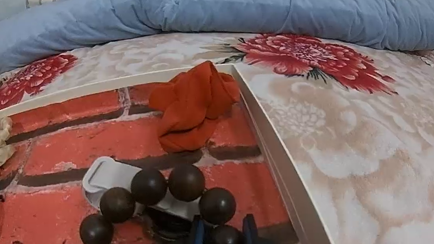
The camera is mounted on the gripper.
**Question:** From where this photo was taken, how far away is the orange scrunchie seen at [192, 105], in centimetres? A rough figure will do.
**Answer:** 16 centimetres.

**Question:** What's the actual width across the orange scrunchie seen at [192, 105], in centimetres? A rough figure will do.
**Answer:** Something like 7 centimetres.

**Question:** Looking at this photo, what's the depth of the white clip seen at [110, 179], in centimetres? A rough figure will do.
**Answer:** Around 13 centimetres.

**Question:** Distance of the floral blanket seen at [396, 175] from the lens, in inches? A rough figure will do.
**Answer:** 6 inches.

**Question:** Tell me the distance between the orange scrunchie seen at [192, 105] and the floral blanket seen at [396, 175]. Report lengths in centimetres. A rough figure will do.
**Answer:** The distance is about 17 centimetres.

